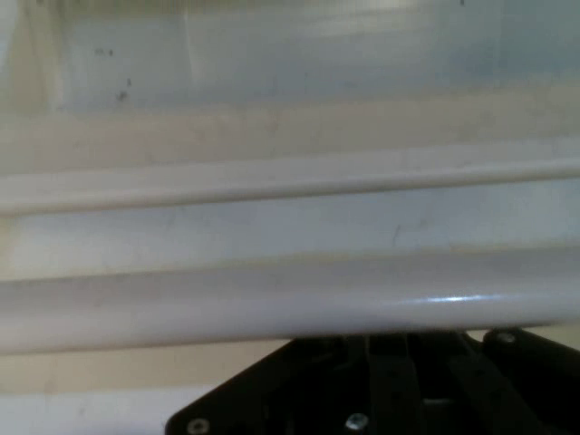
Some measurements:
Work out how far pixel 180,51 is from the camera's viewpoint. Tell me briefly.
Estimated at 12.1 inches.
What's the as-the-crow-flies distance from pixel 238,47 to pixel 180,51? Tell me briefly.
The distance is about 1.3 inches.
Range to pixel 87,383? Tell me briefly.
It's roughly 10.2 inches from the lens.
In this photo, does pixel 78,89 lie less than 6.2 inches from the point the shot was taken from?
Nope.
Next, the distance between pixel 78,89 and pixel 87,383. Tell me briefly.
It's about 6.3 inches.
